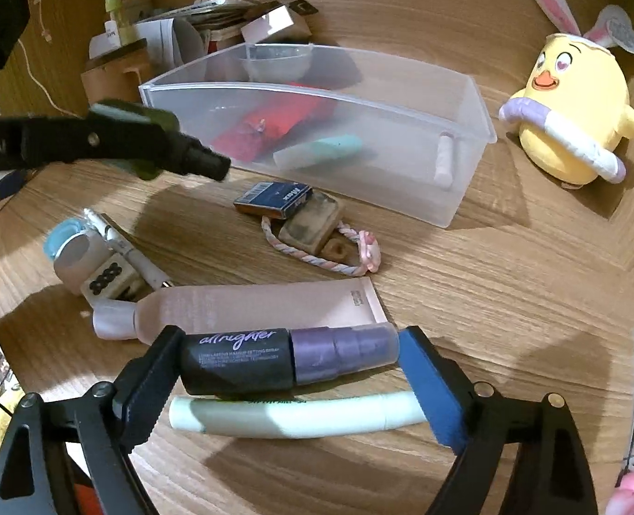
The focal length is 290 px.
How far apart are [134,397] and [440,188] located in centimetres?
17.7

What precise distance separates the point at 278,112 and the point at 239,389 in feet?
0.50

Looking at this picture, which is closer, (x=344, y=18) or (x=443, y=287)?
(x=443, y=287)

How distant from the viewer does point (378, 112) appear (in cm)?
13.6

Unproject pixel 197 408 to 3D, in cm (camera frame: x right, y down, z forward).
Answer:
(-4.7, 6.1, 9.7)

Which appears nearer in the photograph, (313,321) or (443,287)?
(313,321)

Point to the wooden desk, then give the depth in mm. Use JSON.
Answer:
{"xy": [482, 298], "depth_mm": 146}

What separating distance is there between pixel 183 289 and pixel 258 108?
0.392 ft

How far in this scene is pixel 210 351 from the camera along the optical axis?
97mm

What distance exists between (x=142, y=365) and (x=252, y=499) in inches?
2.78

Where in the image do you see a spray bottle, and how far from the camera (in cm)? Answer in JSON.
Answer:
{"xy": [286, 358], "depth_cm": 10.1}

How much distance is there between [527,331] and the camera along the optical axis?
0.13m

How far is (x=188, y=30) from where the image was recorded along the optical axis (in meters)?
0.24

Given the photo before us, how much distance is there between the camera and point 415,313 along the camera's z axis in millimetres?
140

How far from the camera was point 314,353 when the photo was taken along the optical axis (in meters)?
0.10

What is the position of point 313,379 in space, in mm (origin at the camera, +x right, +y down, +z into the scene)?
(-1, 47, 105)

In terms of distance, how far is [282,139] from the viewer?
178mm

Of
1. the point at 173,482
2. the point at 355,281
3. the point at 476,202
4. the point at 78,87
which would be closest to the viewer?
the point at 173,482

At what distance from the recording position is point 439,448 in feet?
0.32
